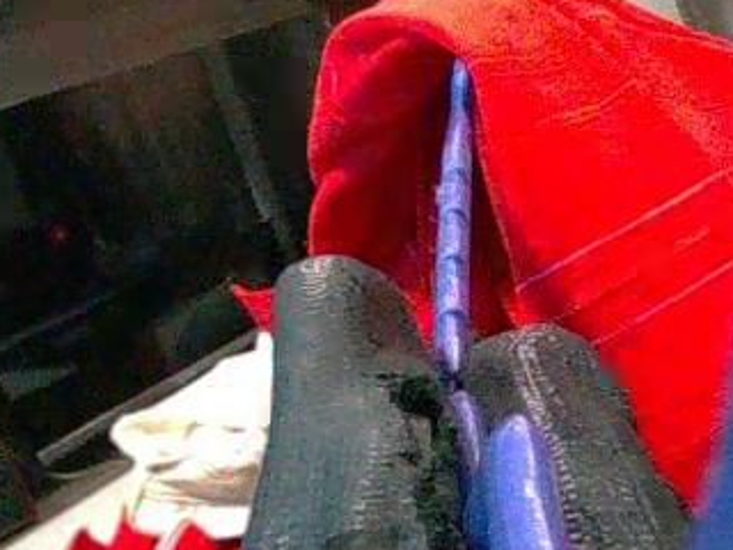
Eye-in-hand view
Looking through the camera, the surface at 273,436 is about 7 centimetres away.
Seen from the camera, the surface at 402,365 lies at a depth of 7 centimetres.
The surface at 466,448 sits 7 centimetres from the camera.
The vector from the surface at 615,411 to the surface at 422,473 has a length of 2 centimetres.
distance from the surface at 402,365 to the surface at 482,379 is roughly 1 centimetre
